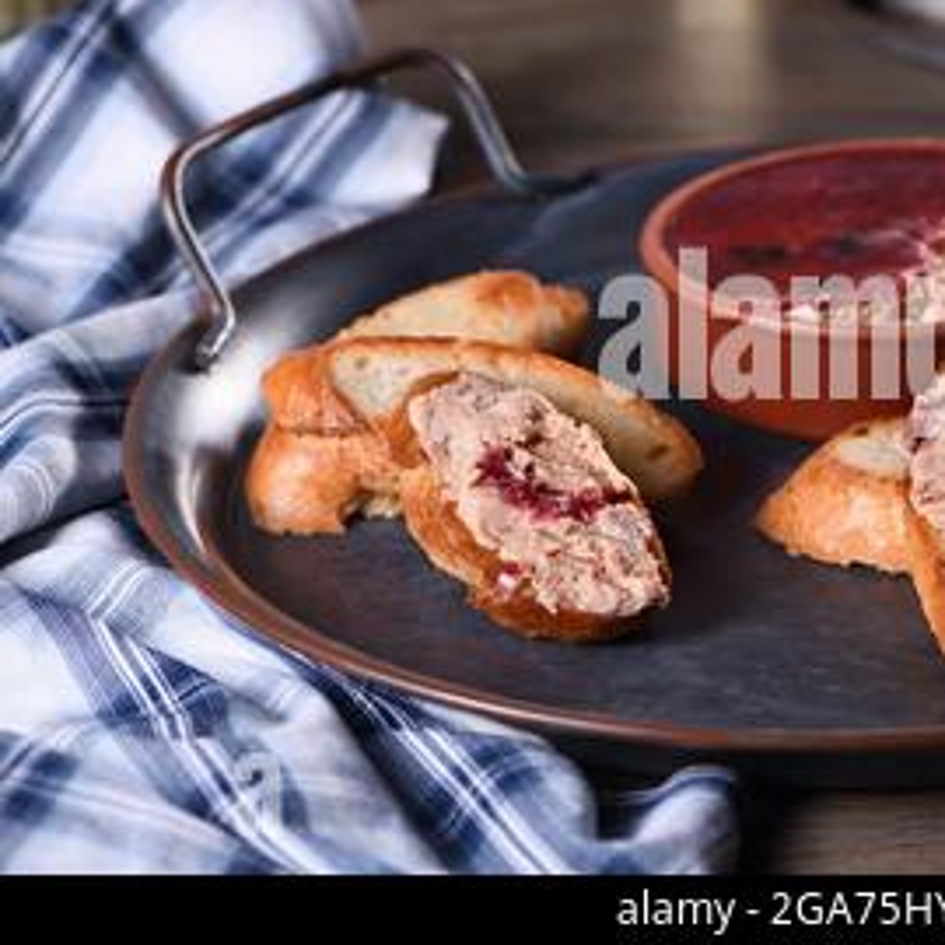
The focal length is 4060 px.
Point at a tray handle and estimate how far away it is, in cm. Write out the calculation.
Pixel: (302, 99)
Opposite edges: (173, 236), (484, 92)
Apparent span = √((484 - 173)² + (236 - 92)²) = 343 px
Actual span ≈ 9.4 cm
Depth = focal length · actual span / apparent span = 4060 · 9.4 / 343 = 111.3 cm
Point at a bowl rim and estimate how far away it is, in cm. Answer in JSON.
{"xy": [855, 330], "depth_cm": 96.4}
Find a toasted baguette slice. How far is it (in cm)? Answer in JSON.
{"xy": [876, 495], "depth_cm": 91.8}
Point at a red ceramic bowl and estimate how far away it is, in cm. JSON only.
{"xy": [848, 355], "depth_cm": 96.7}
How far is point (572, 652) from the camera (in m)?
0.891
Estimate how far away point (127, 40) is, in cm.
118.3
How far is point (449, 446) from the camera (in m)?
0.916
